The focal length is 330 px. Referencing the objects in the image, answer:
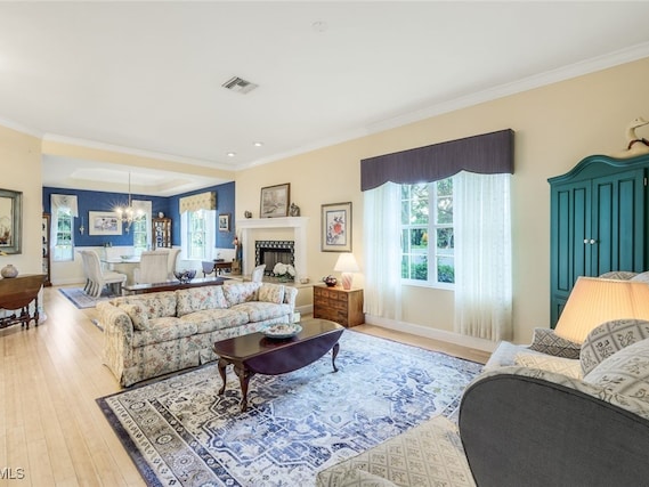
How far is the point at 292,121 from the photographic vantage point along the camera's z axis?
447cm

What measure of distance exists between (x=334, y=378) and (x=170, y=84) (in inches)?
131

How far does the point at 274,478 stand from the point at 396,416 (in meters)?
1.01

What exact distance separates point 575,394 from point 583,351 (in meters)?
0.90

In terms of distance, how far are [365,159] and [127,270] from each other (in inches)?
228

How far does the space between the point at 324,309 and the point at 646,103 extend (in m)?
4.03

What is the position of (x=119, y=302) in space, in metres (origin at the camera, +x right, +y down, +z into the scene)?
(-2.01, 0.58, 3.11)

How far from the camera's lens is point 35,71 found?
2.96 metres

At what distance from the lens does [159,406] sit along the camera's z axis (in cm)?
246

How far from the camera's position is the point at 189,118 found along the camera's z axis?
4.24 meters

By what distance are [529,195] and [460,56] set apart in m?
1.57

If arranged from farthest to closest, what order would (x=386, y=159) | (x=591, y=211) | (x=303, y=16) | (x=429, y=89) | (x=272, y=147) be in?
(x=272, y=147) → (x=386, y=159) → (x=429, y=89) → (x=591, y=211) → (x=303, y=16)

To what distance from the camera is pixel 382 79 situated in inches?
131

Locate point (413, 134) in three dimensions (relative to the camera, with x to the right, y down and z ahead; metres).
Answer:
(1.15, -1.43, 4.34)

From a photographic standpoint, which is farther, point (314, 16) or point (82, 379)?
point (82, 379)

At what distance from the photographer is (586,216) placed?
2.78 metres

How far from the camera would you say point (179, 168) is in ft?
20.8

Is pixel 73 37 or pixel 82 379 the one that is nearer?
pixel 73 37

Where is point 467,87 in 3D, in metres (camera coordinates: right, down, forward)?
(1.51, -1.67, 3.58)

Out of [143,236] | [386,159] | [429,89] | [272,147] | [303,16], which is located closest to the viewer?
[303,16]

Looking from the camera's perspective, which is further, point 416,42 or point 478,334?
point 478,334

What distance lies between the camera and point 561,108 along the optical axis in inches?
130

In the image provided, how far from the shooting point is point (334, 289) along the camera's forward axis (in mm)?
4808
